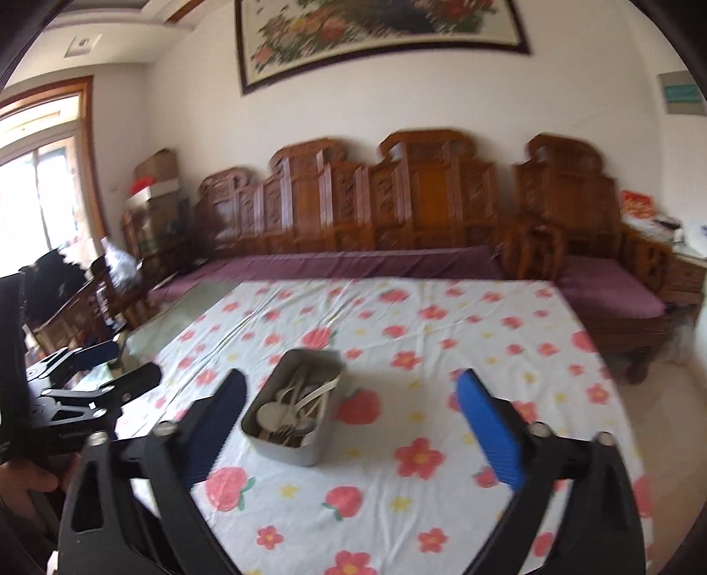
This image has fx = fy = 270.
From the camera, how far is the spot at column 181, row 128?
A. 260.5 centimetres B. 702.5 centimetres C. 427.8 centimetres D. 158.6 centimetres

D.

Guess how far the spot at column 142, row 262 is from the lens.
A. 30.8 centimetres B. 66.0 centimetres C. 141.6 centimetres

C.

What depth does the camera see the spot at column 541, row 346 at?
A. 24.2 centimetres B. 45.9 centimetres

B.

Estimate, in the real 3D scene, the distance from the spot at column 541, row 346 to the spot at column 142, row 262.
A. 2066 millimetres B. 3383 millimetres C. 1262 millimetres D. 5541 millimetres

A.

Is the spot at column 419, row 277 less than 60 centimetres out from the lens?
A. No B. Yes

A.

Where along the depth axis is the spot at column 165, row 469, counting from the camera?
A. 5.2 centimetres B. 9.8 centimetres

A.

